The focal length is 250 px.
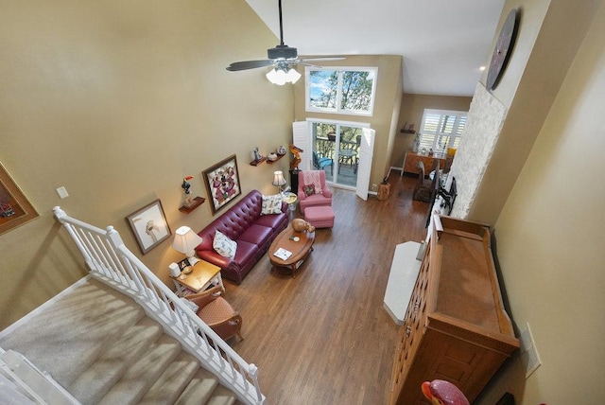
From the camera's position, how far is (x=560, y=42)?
1.66 metres

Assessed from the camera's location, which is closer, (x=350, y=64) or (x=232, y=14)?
(x=232, y=14)

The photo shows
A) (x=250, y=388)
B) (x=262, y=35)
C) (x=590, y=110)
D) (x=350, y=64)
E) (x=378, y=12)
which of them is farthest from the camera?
(x=350, y=64)

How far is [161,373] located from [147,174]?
7.55 feet

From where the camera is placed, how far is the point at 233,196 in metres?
4.96

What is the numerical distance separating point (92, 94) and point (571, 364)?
4139 mm

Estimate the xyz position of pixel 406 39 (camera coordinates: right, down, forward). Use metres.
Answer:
(1.85, -2.91, 4.45)

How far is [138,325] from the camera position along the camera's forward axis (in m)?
2.54

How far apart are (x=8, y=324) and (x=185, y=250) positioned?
67.2 inches

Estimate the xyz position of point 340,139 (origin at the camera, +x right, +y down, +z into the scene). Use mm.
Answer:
(1091, -1791, 7105)

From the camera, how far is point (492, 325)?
64.3 inches

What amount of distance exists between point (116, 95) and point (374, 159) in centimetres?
556

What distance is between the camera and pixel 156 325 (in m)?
2.56

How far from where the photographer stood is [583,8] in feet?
5.13

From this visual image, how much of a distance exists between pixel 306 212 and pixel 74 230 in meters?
4.00

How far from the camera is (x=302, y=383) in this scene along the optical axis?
304 cm

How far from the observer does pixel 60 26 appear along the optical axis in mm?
2293

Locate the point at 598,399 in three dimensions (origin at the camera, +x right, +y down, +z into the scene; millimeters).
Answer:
(1126, 749, 947)

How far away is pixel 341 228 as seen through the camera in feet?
18.9

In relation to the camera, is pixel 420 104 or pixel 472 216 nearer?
pixel 472 216

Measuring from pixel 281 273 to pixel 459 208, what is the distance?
3.03 m

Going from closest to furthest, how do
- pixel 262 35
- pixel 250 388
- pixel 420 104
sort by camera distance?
pixel 250 388
pixel 262 35
pixel 420 104
